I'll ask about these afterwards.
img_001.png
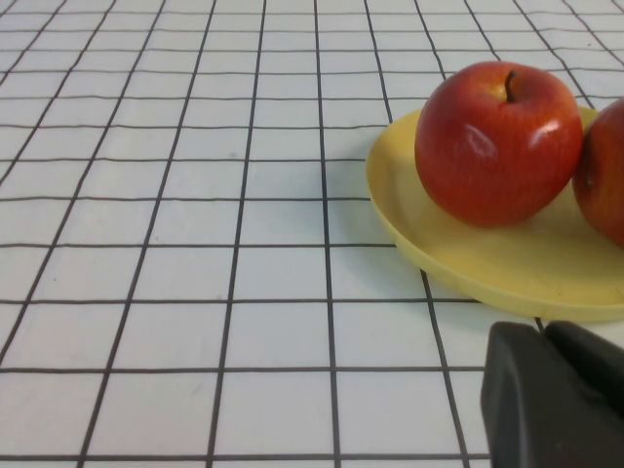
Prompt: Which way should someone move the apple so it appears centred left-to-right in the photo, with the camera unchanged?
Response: Left

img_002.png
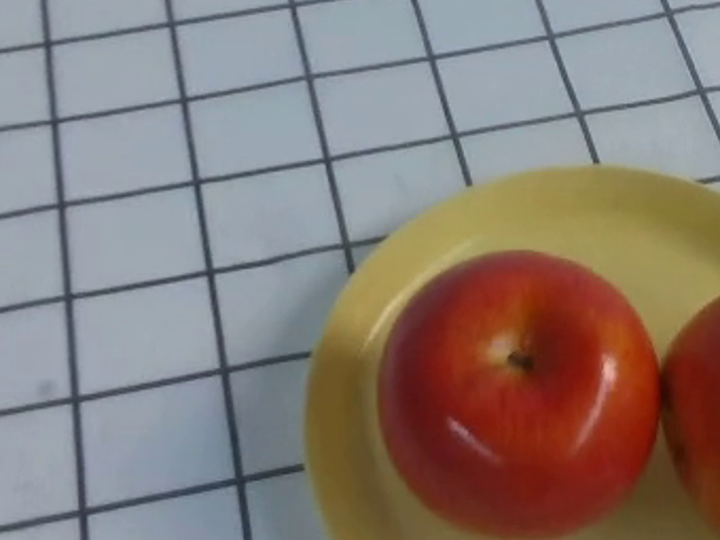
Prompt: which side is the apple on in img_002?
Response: Right

